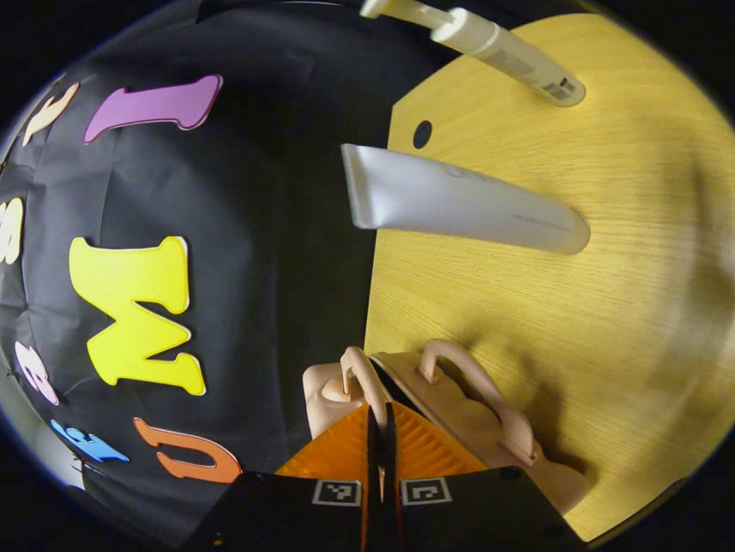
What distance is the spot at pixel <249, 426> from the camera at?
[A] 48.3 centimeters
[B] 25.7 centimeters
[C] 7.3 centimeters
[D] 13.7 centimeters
A
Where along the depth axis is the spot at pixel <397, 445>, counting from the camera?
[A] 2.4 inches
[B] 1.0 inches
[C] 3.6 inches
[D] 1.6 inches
C
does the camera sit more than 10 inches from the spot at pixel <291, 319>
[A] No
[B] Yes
B
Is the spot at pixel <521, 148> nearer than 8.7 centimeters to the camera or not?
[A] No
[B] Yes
A
